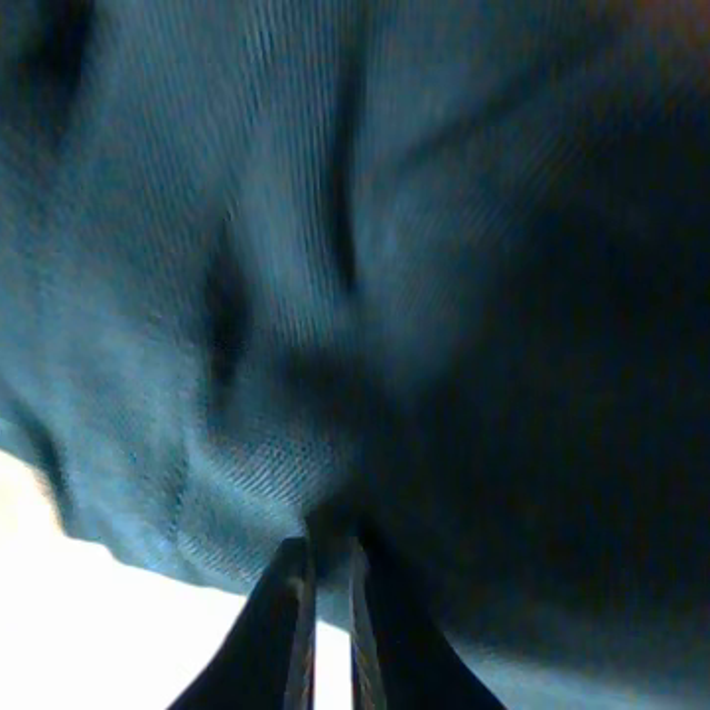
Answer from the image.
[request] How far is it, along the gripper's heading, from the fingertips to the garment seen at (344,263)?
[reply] Looks like 2.2 centimeters.
